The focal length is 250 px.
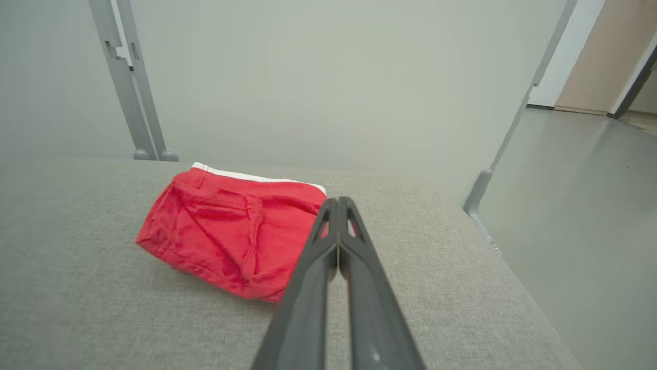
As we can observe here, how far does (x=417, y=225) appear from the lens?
0.329 metres

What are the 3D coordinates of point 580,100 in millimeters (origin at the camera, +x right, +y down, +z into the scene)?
(3217, -1056, 3101)

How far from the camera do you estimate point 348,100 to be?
64.6 cm

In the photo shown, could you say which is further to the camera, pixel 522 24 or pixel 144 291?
pixel 522 24

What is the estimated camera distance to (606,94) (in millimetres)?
3017

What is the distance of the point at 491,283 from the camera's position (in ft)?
0.883

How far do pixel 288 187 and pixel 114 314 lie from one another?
0.593ft

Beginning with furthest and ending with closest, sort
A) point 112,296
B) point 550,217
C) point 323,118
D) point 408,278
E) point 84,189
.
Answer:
point 550,217, point 323,118, point 84,189, point 408,278, point 112,296

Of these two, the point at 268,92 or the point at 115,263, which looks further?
the point at 268,92

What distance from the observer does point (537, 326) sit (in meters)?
0.234

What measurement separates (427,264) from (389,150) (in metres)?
0.493

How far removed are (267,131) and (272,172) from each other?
11.89 inches

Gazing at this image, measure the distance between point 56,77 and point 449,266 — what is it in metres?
0.892

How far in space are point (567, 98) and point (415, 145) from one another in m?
3.767

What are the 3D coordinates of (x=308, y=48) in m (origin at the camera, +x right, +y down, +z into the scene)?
(-0.042, -0.309, 0.576)

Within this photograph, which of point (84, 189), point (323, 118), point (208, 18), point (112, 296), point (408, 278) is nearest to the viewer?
point (112, 296)

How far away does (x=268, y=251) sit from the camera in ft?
0.696

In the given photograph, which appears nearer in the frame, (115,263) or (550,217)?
(115,263)

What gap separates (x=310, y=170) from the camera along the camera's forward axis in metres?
0.432

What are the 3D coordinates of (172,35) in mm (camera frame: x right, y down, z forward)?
(-336, -324, 543)

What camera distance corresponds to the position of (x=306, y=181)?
1.275 ft

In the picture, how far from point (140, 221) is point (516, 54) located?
32.78 inches

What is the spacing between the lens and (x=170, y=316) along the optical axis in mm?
195
